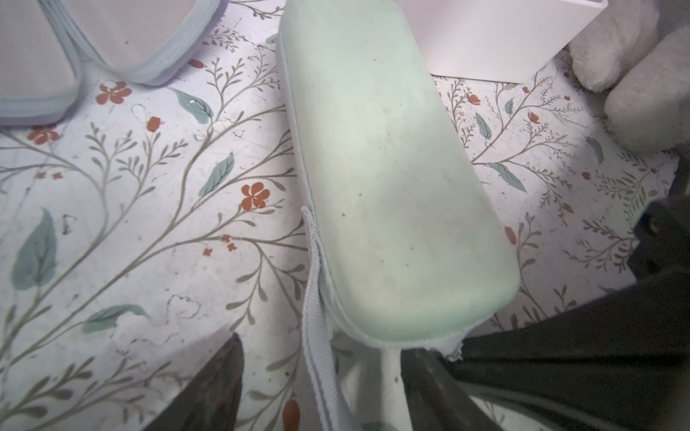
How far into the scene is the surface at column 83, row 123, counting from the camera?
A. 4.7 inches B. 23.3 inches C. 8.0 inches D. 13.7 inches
A
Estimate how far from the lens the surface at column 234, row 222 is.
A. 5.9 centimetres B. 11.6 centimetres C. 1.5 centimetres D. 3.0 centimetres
B
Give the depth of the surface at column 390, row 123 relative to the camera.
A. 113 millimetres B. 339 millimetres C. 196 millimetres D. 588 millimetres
A
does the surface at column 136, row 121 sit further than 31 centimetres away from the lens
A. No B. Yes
A
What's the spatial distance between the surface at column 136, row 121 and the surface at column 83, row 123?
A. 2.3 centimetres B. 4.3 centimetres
A
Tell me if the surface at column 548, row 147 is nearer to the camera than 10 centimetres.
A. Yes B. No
B
